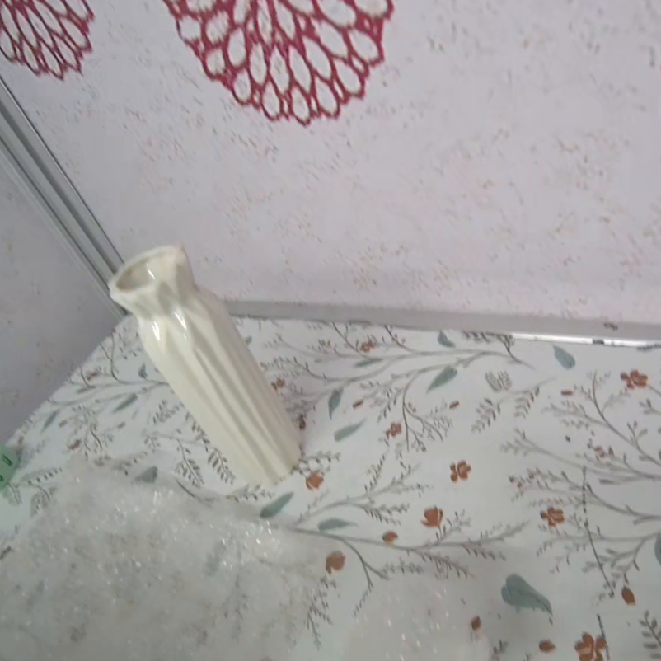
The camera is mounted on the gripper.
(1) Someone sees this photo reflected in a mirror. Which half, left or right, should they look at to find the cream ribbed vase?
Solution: right
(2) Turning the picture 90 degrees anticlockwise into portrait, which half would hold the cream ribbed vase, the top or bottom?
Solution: bottom
